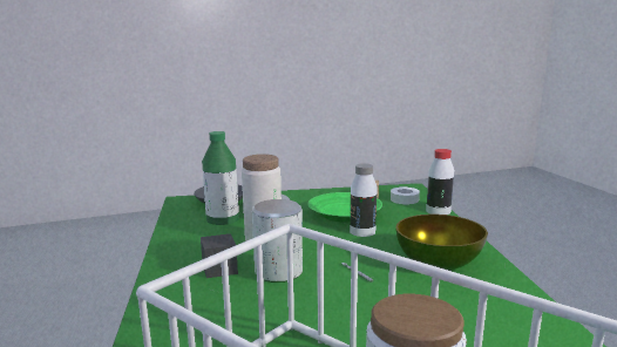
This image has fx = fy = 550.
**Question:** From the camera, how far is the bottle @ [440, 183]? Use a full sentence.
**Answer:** The bottle @ [440, 183] has a depth from the camera of 106.9 centimetres.

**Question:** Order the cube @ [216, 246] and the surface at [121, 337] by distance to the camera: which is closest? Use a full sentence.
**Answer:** In the depth comparison of the cube @ [216, 246] and the surface at [121, 337], the closer one is the surface at [121, 337].

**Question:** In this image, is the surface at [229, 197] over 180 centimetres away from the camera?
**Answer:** No

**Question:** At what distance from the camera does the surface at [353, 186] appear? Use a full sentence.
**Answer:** The surface at [353, 186] appears at a camera distance of 97.2 centimetres.

